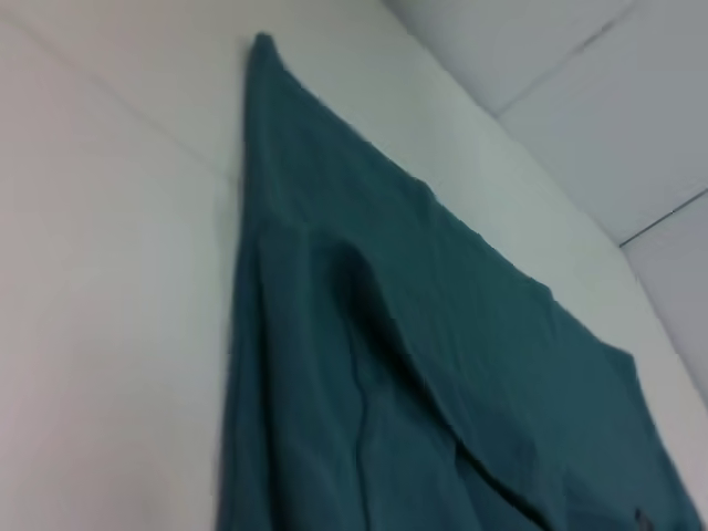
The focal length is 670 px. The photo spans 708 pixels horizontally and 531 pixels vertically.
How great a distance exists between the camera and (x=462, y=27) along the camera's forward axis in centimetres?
89.9

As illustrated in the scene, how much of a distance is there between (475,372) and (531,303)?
19.9 cm

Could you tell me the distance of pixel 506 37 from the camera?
0.914 metres

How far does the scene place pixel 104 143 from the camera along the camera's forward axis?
0.291 meters

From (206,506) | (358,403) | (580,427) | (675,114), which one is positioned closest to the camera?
(206,506)

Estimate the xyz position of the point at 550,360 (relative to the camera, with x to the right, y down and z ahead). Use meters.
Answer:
(0.169, 0.075, 0.565)

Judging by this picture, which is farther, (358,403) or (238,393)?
(358,403)

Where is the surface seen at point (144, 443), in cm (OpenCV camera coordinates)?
(-6.5, 5.6, 21.9)

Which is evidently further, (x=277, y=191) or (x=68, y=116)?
(x=277, y=191)

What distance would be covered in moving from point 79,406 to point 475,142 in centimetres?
69.0

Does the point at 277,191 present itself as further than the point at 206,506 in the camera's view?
Yes

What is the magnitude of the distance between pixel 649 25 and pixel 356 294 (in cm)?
77.5

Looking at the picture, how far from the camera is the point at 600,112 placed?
1007mm

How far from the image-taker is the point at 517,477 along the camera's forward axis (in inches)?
15.53

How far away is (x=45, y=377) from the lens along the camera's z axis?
206 mm

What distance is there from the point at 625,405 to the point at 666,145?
56.8 centimetres

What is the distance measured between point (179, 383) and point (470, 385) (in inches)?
8.87

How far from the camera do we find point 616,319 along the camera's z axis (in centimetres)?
85.7

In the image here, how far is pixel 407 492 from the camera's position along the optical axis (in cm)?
30.4

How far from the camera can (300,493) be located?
0.243 metres

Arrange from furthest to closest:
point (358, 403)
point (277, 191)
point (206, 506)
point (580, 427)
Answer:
point (580, 427), point (277, 191), point (358, 403), point (206, 506)

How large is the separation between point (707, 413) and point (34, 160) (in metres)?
0.961

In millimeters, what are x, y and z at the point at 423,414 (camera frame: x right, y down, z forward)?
(40, 76, 354)
